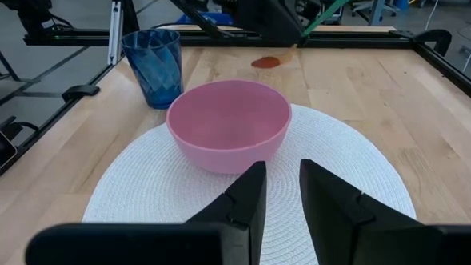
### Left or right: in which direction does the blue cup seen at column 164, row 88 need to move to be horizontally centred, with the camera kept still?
right

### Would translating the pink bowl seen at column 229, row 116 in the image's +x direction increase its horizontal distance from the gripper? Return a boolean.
false

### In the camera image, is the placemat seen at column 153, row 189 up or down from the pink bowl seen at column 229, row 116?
down

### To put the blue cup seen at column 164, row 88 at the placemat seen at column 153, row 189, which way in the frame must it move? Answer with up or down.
down

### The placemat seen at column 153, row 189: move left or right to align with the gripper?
right

